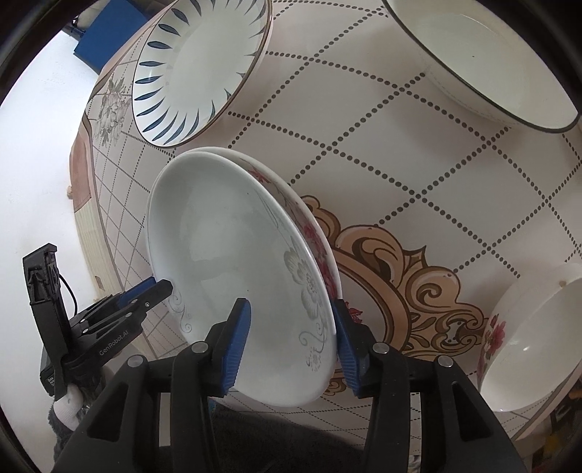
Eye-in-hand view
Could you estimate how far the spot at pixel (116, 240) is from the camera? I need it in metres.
It's roughly 0.336 m from the lens.

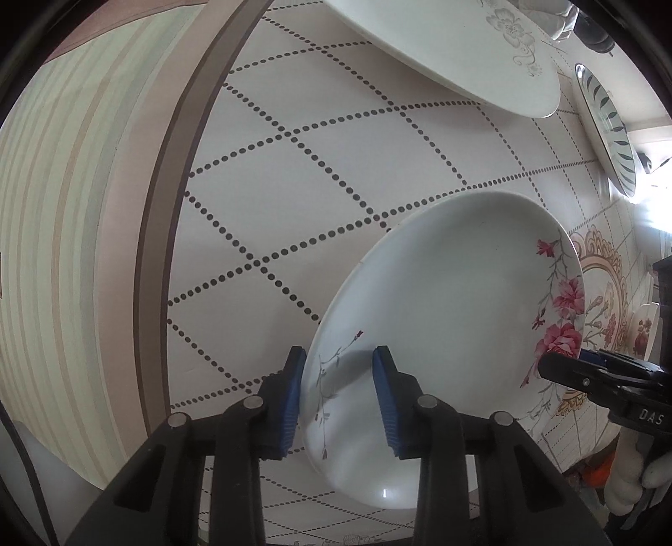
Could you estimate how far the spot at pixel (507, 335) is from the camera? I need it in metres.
It's roughly 0.134 m from the lens.

